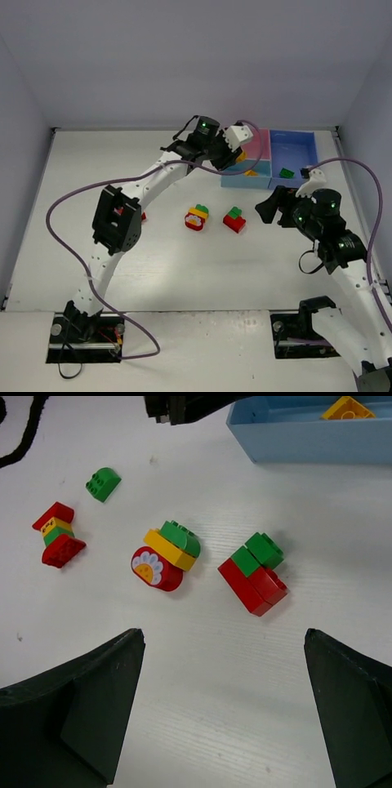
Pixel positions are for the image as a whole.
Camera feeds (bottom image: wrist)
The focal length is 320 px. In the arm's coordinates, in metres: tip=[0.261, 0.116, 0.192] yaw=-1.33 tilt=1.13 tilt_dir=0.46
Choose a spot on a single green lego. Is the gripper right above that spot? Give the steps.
Single green lego: at (104, 482)
Going straight down, the gripper lands at: (308, 650)
Offset right in the picture ≈ -0.280 m
Offset up in the picture ≈ 0.249 m
Picture right, in the arm's axes = (cos(yaw), sin(yaw)) = (cos(-1.33), sin(-1.33)) = (0.238, -0.971)
Picture up, in the arm's axes = (-sin(yaw), cos(yaw)) = (0.971, 0.238)
Move = offset right · picture right + offset up · picture up = -0.280 · (0.238, -0.971) + 0.249 · (0.971, 0.238) = (0.175, 0.331) m
Goal = tip + move = (0.261, 0.116) + (0.175, 0.331) = (0.436, 0.447) m
Length of the move = √(0.175² + 0.331²) = 0.374 m
Lined up (within 0.02 m)? 0.374 ≥ 0.02, so no
